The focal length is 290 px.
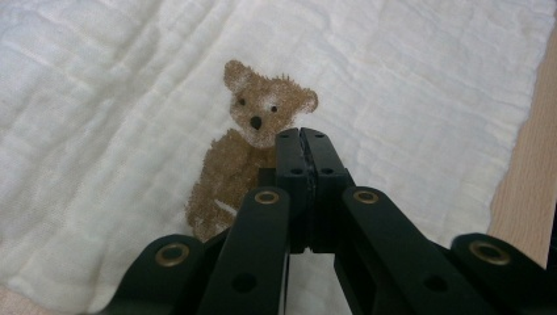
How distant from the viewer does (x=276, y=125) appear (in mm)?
115

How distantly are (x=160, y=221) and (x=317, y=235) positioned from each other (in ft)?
0.17

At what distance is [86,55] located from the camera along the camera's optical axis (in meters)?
0.11

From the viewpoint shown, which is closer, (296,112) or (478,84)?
(296,112)

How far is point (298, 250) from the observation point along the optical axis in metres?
0.08

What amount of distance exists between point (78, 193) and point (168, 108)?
0.04 m

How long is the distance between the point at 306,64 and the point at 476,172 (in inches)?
3.59

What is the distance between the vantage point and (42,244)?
3.46 inches

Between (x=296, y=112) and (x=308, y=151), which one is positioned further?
(x=296, y=112)

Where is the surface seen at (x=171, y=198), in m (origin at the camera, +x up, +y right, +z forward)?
(-0.014, -0.037, 0.099)

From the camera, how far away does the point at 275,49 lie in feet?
0.41

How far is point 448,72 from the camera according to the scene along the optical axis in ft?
0.47

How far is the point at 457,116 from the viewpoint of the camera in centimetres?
13.6

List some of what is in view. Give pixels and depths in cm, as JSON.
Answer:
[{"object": "white cloth", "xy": [421, 79], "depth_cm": 13.7}]

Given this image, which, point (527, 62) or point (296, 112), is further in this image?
point (527, 62)

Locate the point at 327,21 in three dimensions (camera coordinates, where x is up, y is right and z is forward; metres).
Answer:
(0.065, 0.023, 0.135)

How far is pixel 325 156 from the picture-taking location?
87 mm

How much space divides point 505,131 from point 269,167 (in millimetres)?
123
